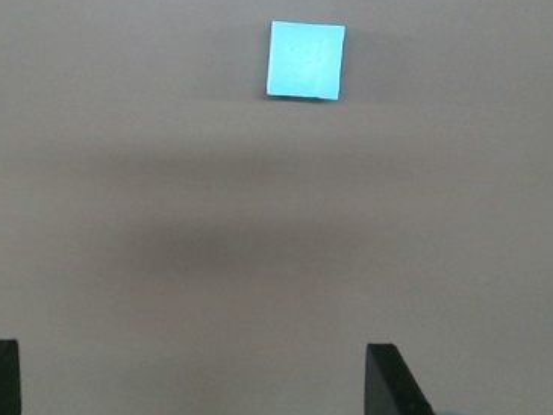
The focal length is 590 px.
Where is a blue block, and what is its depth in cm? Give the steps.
Position in the image: (306, 50)
Edges: (303, 96), (308, 25)
Size in the image = √((308 - 303)² + (96 - 25)²) = 71 px
Actual size ≈ 6.2 cm
Distance from the camera = focal length × actual size / size in the image = 590 × 6.2 / 71 = 51.5 cm
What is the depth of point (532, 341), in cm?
59.2
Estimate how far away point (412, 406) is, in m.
0.12
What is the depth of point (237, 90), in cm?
55.0
